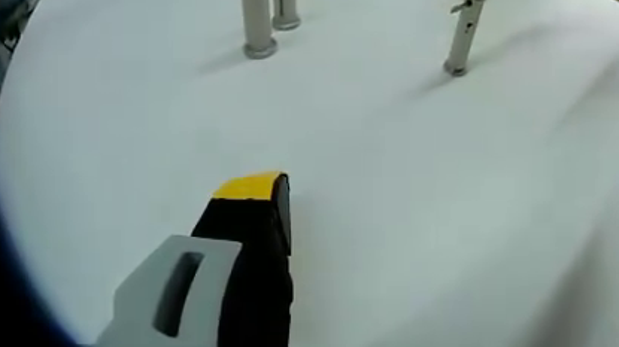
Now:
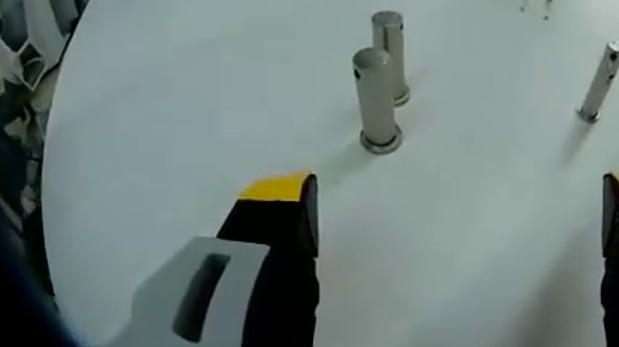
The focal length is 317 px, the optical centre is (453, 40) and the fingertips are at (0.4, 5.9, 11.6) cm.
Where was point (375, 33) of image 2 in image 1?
out of view
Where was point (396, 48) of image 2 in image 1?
out of view
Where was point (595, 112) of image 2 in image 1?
[462, 66]
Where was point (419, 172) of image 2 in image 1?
[278, 78]
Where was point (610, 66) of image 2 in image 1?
[468, 13]
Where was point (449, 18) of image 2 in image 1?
out of view
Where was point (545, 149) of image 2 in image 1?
[396, 85]
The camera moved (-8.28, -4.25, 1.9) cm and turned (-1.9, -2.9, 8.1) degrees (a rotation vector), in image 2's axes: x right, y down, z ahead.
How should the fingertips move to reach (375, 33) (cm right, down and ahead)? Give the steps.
Match in image 1: out of view, so can't triangulate
Depth: about 18.8 cm
Right of the camera: about -4.8 cm
Down from the camera: about -0.5 cm
From the fingertips = (right, down, depth) - fingertips = (-4.8, -0.5, 18.8) - (0.4, 5.9, 11.6) = (-5.2, -6.4, 7.2) cm
Between the fingers? no
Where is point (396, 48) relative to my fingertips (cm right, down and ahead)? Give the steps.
Match in image 1: out of view, so can't triangulate
Depth: about 19.3 cm
Right of the camera = (x - centre x) * depth / focal length = (396 - 453) * 19.3 / 317 = -3.5 cm
Down from the camera = (y - centre y) * depth / focal length = (48 - 40) * 19.3 / 317 = 0.5 cm
From the fingertips = (right, down, depth) - fingertips = (-3.5, 0.5, 19.3) - (0.4, 5.9, 11.6) = (-3.9, -5.4, 7.7) cm
Between the fingers? no
